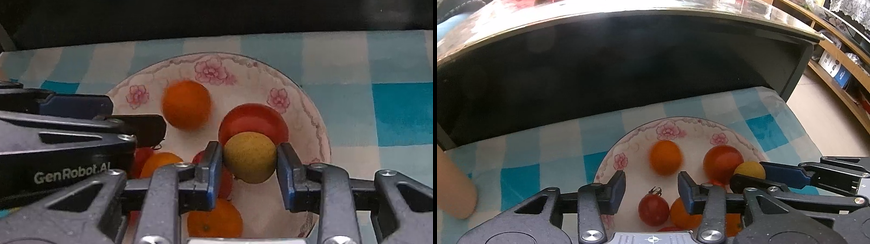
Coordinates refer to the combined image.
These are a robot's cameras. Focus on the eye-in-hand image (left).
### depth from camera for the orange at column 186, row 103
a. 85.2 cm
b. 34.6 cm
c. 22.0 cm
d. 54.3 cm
c

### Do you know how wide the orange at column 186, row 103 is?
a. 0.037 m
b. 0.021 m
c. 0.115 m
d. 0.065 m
a

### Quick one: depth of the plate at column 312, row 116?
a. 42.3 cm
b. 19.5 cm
b

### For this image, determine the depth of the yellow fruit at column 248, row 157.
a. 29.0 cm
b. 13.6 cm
b

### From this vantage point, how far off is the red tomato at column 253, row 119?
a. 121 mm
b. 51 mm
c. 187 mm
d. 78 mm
c

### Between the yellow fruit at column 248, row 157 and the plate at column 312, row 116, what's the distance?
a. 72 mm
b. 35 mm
a

